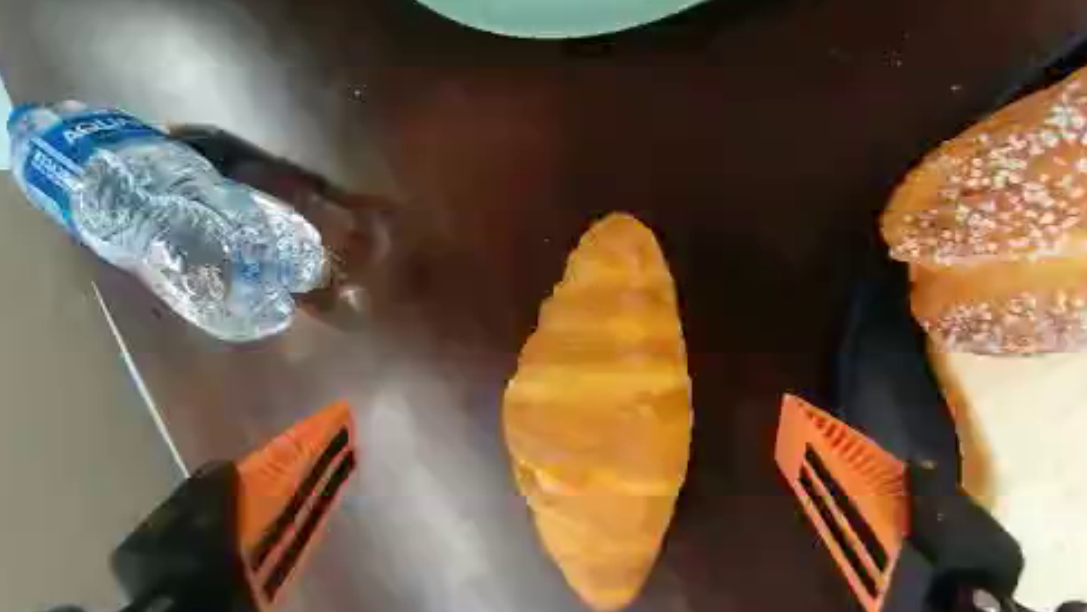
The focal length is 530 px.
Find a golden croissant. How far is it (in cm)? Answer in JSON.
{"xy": [597, 394], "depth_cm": 16.8}
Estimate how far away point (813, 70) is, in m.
0.17
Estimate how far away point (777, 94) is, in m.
0.18
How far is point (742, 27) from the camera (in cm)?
18.0
